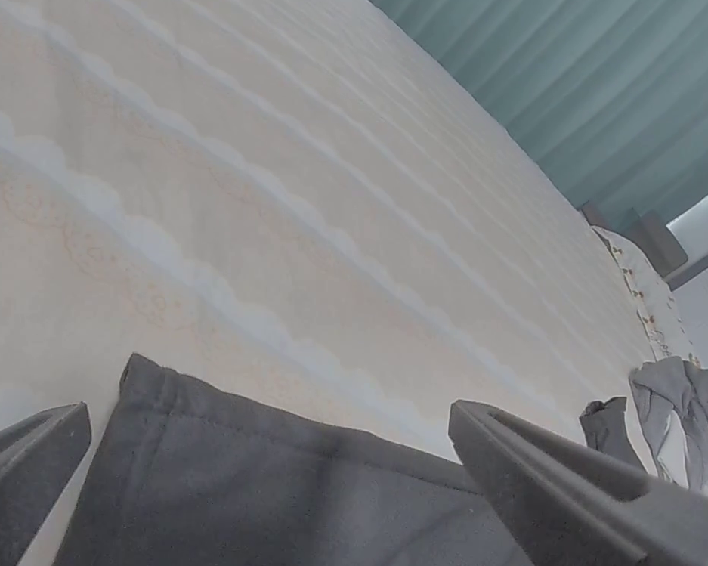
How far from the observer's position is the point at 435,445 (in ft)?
0.655

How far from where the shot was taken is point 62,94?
13.0 centimetres

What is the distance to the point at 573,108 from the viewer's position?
1377 mm

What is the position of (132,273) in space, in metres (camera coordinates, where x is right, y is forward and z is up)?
(-0.077, 0.124, 0.001)

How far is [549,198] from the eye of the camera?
0.972 meters

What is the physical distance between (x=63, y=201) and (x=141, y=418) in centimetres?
8.2

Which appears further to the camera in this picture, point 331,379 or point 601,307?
point 601,307

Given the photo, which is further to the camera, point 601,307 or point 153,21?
point 601,307

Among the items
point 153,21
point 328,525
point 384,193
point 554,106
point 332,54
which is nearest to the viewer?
point 328,525

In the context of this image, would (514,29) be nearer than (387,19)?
No

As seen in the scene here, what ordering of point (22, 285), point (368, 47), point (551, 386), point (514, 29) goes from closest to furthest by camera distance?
point (22, 285)
point (551, 386)
point (368, 47)
point (514, 29)

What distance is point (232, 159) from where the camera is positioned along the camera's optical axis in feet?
0.627

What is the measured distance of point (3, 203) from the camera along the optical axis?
9.6cm

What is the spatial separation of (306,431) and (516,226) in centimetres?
48.2

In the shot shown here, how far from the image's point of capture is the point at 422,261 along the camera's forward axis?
0.922 feet

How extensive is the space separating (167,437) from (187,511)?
23 millimetres

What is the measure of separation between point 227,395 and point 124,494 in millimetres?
46

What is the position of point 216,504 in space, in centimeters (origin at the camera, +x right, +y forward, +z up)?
(-3.8, 10.8, -6.9)

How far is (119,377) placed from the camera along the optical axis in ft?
0.349

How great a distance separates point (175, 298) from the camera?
0.133 metres

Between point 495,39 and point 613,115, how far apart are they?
22.89 inches

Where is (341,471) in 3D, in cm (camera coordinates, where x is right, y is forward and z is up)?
(-0.2, 14.3, -7.0)

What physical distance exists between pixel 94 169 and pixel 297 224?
0.345 ft
